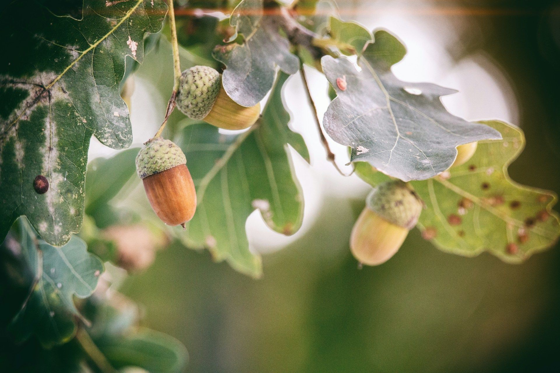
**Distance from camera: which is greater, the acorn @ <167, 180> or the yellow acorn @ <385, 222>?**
yellow acorn

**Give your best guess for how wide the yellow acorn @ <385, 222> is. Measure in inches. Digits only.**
0.7

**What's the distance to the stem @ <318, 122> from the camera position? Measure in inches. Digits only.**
5.2

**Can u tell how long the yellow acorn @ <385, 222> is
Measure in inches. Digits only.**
1.2

